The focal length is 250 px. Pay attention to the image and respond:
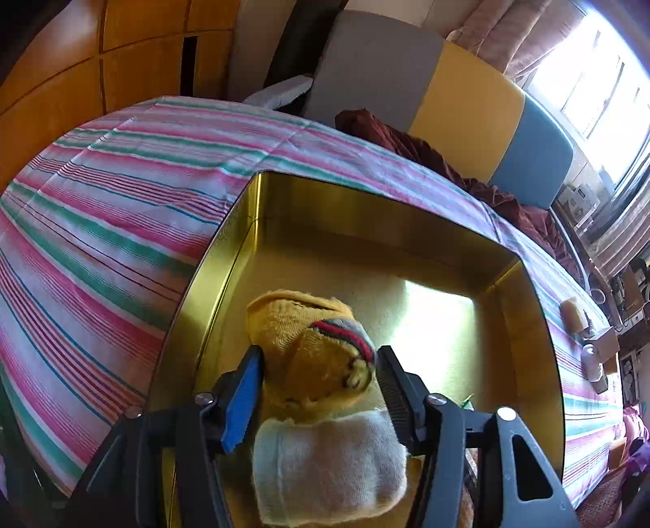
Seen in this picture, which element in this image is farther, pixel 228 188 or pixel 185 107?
pixel 185 107

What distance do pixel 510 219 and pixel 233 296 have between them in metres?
0.51

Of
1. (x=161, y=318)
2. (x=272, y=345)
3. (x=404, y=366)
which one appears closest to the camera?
(x=272, y=345)

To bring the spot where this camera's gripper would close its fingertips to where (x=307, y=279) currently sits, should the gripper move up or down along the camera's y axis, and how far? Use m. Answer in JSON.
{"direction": "up", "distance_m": 0.038}

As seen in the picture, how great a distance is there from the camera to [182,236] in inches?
7.21

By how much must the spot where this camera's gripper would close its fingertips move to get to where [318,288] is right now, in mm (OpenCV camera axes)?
(0, -31, 55)

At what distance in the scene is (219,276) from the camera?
0.15 m

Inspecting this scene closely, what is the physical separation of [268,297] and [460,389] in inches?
6.41

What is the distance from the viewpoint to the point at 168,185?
8.32 inches

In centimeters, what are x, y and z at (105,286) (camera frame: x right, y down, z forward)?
(-16.6, 0.3, 14.1)

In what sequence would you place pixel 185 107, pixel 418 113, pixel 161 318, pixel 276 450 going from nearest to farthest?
pixel 276 450 → pixel 161 318 → pixel 185 107 → pixel 418 113

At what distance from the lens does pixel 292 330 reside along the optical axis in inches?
4.37

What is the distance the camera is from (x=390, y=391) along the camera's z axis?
9.0 cm

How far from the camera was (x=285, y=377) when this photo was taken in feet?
0.35

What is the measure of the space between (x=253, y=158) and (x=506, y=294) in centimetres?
32.5

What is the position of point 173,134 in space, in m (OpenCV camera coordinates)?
(-0.214, -0.217, 0.270)

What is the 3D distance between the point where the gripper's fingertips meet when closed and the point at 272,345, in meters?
0.03

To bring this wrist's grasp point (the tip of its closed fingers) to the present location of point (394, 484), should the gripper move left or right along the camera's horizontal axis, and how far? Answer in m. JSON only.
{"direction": "right", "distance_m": 0.032}

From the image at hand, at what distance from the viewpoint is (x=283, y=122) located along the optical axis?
33.8 cm

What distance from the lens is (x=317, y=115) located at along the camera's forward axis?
0.74 m

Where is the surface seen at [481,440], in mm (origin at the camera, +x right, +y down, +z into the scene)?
(54, 53, 58)

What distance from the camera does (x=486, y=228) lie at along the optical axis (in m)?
0.31

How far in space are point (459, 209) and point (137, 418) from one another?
0.40m

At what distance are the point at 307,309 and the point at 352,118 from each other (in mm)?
426

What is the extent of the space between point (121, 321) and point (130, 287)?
0.03 meters

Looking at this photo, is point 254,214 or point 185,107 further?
point 185,107

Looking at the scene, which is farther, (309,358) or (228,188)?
(228,188)
